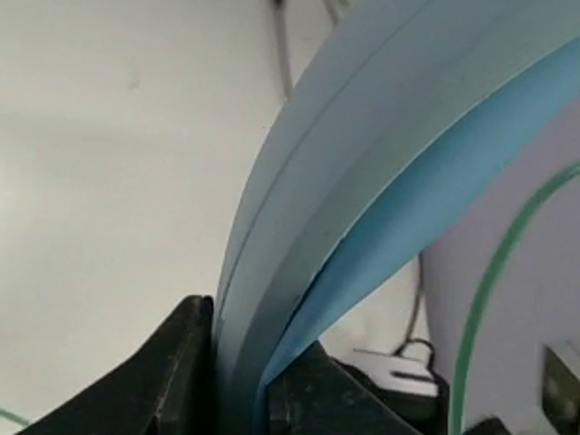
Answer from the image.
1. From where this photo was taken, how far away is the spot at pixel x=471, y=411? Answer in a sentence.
Seen from the camera, the spot at pixel x=471, y=411 lies at a depth of 88.5 cm.
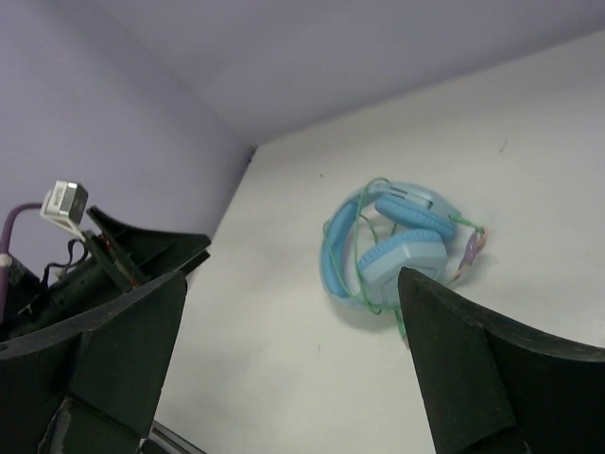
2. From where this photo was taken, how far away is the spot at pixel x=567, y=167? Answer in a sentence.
Seen from the camera, the spot at pixel x=567, y=167 lies at a depth of 44.4 cm.
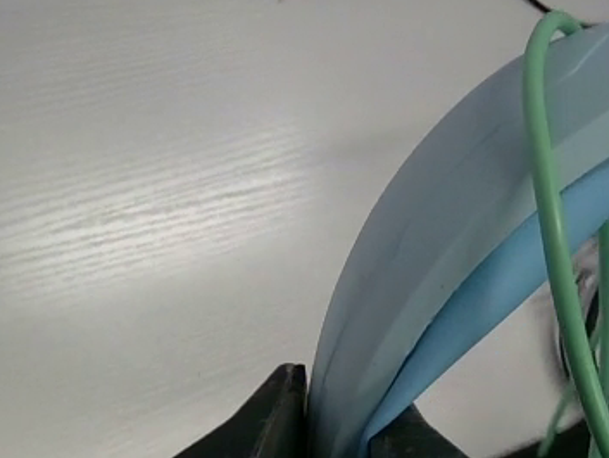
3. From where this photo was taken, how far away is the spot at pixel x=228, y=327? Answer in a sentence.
Seen from the camera, the spot at pixel x=228, y=327 lies at a depth of 40.5 cm.
